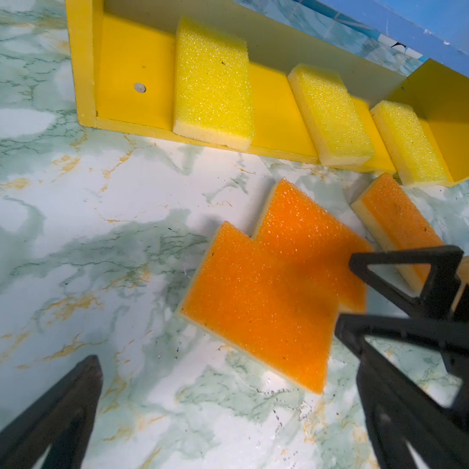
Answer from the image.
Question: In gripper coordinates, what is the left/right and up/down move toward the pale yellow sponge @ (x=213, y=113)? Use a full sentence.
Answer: The gripper should go 9 millimetres to the left and 64 millimetres up.

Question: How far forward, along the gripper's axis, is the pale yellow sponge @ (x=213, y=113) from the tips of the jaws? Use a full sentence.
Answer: Along the gripper's pointing direction, the pale yellow sponge @ (x=213, y=113) lies ahead of the fingertips by 172 millimetres.

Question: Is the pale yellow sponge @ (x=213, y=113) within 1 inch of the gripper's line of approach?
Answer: nope

